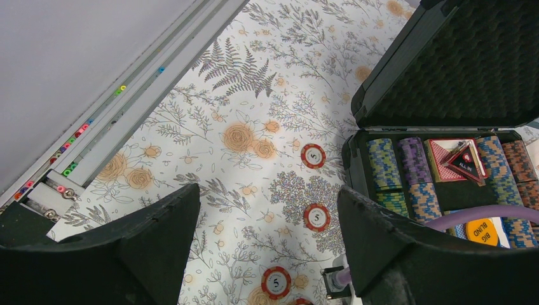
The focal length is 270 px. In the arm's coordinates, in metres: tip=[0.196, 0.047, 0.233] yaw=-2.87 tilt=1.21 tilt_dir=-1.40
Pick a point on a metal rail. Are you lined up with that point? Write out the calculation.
Metal rail: at (95, 121)
Going straight down, the gripper lands at: (226, 222)
Error right in the picture: about -0.192 m
Error up in the picture: about 0.140 m
Picture right, in the arm's axes = (cos(yaw), sin(yaw)) = (cos(-2.87), sin(-2.87)) = (-0.963, -0.268)
Picture up, in the arm's axes = (-sin(yaw), cos(yaw)) = (0.268, -0.963)
Move = error right * picture right + error up * picture up = -0.192 * (-0.963, -0.268) + 0.140 * (0.268, -0.963) = (0.222, -0.083) m
Target = tip + move = (0.196, 0.047) + (0.222, -0.083) = (0.418, -0.036) m
Distance to move = sqrt(0.222^2 + (-0.083)^2) = 0.237 m
Lined up (within 0.02 m)? 0.237 >= 0.02, so no
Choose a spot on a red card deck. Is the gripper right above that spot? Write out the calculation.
Red card deck: at (442, 159)
Going straight down, the gripper lands at: (226, 222)
Error right in the picture: about 0.307 m
Error up in the picture: about 0.093 m
Picture right, in the arm's axes = (cos(yaw), sin(yaw)) = (cos(-2.87), sin(-2.87)) = (-0.963, -0.268)
Picture up, in the arm's axes = (-sin(yaw), cos(yaw)) = (0.268, -0.963)
Move = error right * picture right + error up * picture up = 0.307 * (-0.963, -0.268) + 0.093 * (0.268, -0.963) = (-0.271, -0.172) m
Target = tip + move = (0.196, 0.047) + (-0.271, -0.172) = (-0.075, -0.125) m
Distance to move = sqrt((-0.271)^2 + (-0.172)^2) = 0.321 m
Lined up (within 0.02 m)? 0.321 >= 0.02, so no
